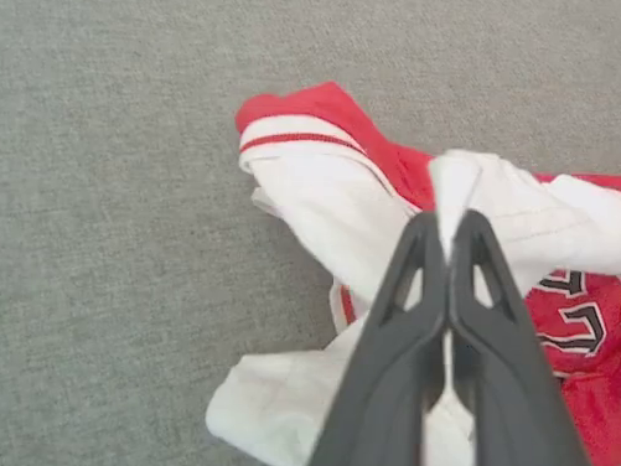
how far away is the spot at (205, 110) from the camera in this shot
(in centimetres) 27
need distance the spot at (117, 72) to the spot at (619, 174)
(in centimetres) 27
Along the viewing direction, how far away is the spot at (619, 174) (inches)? 13
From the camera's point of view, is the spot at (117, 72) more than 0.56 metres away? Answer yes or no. No
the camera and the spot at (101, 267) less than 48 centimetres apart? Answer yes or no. Yes
